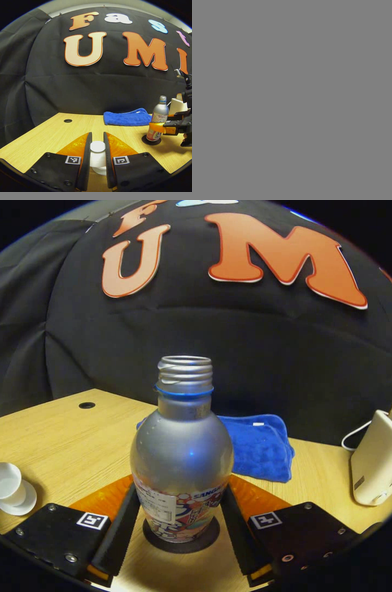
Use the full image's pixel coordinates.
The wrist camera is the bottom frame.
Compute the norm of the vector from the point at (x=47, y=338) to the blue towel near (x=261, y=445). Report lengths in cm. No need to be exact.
94 cm

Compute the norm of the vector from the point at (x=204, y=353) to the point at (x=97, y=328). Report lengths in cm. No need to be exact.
40 cm

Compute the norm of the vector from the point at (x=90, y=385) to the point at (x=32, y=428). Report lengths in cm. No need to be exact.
35 cm

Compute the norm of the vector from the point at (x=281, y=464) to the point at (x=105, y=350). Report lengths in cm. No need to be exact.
61 cm

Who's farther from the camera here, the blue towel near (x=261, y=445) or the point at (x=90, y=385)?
the point at (x=90, y=385)

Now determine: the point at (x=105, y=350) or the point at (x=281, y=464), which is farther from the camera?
the point at (x=105, y=350)

